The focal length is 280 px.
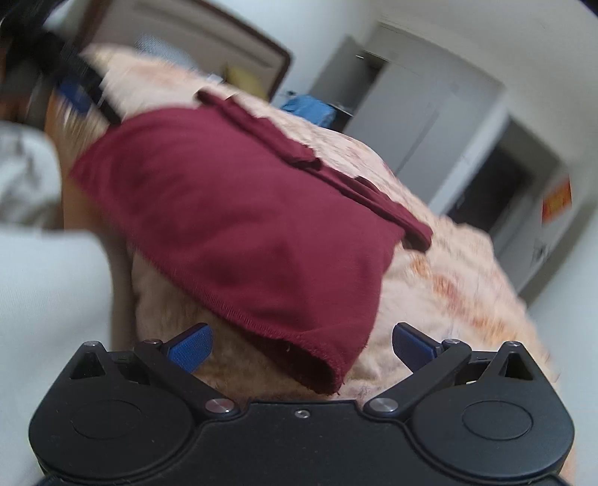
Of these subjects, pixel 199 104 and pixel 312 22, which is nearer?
pixel 199 104

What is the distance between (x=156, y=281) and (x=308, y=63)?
3144 millimetres

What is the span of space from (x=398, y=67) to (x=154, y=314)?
3.58 metres

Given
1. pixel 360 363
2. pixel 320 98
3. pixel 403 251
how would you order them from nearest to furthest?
pixel 360 363 → pixel 403 251 → pixel 320 98

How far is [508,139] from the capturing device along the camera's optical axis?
9.611 feet

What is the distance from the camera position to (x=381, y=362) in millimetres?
172

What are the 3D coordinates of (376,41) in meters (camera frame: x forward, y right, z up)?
(2.663, 0.942, 2.733)

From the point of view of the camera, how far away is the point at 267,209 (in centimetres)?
22.6

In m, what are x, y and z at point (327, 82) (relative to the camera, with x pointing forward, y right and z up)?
(2.908, 0.314, 2.114)

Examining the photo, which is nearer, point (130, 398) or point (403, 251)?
point (130, 398)

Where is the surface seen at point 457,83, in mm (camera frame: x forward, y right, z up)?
(2334, 1749, 1951)

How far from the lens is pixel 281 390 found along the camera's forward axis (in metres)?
0.15

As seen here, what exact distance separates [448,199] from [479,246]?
193.6cm

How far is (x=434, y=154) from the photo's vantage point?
2649 mm

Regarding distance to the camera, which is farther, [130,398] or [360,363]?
[360,363]

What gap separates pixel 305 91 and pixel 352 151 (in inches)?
67.39

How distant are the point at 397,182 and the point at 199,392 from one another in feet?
5.88

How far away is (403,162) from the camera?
2.82 meters

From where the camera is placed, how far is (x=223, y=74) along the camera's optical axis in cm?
169.1

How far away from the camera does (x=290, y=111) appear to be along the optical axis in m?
2.73

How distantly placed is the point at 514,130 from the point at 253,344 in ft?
12.29

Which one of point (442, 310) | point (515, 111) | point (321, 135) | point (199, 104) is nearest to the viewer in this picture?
point (442, 310)

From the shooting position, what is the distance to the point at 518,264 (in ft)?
6.47
